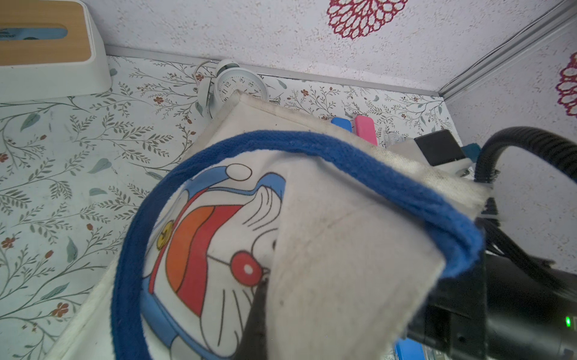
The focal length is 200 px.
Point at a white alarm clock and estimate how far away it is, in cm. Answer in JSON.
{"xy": [235, 78], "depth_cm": 38.1}
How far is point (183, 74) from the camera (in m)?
0.400
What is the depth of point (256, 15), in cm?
38.7
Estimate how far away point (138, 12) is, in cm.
34.9
